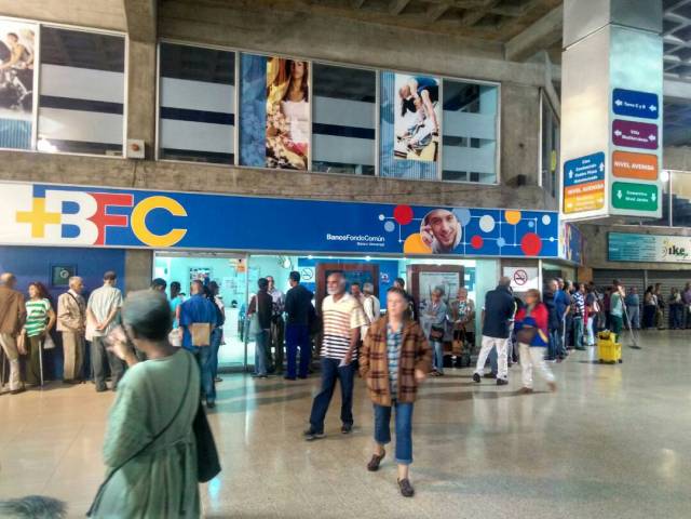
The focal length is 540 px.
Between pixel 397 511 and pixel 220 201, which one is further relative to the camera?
pixel 220 201

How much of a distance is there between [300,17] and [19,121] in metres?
5.61

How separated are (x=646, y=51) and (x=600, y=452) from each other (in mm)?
5957

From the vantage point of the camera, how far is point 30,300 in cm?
894

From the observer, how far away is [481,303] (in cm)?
1247

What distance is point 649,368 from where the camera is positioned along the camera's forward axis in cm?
1110

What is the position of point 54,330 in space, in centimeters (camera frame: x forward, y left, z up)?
(919, 496, -120)

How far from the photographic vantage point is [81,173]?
954cm

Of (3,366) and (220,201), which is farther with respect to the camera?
(220,201)

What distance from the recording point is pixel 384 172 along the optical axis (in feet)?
37.8

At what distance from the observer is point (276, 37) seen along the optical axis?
35.4 feet

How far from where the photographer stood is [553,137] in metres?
15.0

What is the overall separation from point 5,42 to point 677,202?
77.7 ft

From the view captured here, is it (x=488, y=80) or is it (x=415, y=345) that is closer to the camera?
(x=415, y=345)

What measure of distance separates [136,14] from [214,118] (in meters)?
2.18

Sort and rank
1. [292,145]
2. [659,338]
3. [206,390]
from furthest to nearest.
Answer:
[659,338]
[292,145]
[206,390]

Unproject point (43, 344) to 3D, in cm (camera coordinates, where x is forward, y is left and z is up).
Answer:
(891, 499, -140)

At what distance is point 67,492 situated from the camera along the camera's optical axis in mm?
4426

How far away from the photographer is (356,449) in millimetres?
5527

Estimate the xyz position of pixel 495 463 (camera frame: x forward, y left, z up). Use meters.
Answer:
(5.13, -1.42, -1.94)

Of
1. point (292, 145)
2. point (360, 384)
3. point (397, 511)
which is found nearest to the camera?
point (397, 511)

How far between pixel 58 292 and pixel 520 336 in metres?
7.89

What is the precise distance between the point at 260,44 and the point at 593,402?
28.6 feet
